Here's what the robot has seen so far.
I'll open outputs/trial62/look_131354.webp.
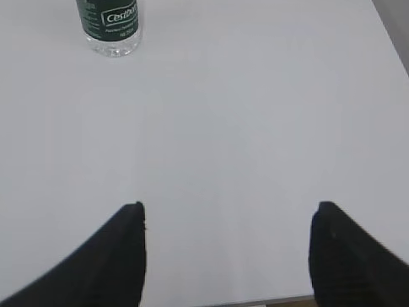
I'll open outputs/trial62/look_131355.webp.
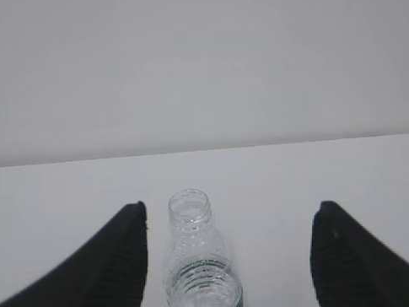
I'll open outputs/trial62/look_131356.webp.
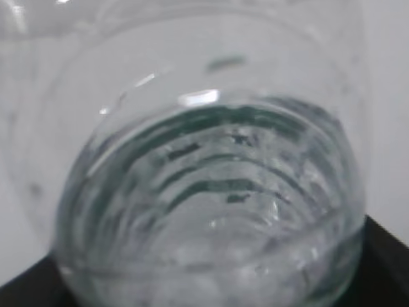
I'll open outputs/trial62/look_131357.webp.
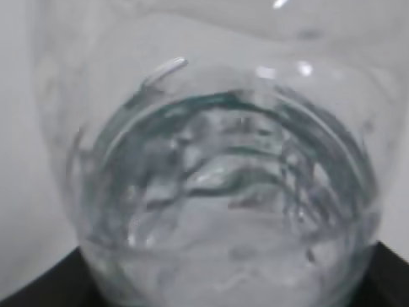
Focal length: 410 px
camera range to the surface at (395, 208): 0.34 metres
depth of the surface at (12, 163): 0.34 metres
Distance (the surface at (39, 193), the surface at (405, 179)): 0.30 metres
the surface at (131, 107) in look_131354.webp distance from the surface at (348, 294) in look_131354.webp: 0.34 metres
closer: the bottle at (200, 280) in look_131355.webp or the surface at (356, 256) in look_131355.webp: The surface at (356, 256) in look_131355.webp
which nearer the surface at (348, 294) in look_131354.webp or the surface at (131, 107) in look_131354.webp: The surface at (348, 294) in look_131354.webp
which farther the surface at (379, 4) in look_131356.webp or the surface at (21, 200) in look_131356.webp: The surface at (379, 4) in look_131356.webp
